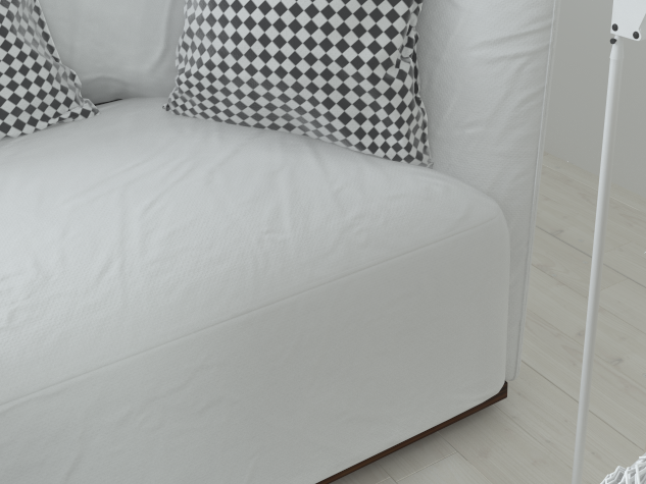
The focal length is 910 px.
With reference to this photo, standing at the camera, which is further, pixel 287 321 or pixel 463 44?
pixel 463 44

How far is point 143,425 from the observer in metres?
1.03

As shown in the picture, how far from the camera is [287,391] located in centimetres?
113

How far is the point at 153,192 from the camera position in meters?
1.13

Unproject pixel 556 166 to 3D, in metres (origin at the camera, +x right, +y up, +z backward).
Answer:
(0.56, 0.18, -2.15)

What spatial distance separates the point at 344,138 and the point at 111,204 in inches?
13.4

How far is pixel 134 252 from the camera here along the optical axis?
1.05 meters

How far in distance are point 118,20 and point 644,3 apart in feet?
2.76

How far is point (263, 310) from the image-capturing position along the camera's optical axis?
1.06m

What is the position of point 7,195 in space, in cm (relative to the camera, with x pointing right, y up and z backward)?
(-39, 6, -112)

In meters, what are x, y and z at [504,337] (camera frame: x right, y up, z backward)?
(0.26, -0.14, -1.32)

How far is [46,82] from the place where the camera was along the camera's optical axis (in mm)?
1301

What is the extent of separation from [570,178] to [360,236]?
1.11m

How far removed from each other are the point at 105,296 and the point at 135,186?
0.18 m

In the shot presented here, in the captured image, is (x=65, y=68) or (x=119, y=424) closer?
(x=119, y=424)

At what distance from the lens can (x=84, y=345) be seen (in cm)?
98

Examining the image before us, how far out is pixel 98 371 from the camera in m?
0.98

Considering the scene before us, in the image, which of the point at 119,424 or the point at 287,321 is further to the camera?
the point at 287,321

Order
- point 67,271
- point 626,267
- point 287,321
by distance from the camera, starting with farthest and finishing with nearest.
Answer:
point 626,267
point 287,321
point 67,271

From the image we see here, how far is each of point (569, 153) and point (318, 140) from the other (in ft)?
3.45

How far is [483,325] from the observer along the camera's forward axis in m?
1.28

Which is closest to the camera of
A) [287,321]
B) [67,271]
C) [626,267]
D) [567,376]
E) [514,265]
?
[67,271]

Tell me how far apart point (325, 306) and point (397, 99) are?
30 centimetres
